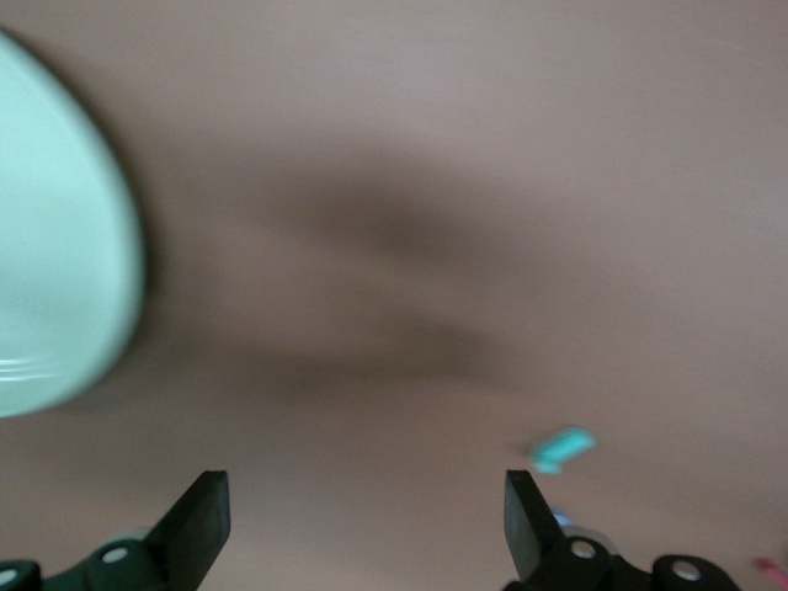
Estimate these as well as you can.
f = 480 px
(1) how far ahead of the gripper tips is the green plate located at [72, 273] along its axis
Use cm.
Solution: 8.1 centimeters.
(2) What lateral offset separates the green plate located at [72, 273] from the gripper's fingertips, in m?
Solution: Left: 0.154 meters.
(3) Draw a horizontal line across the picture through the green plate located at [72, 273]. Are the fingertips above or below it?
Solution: Below.
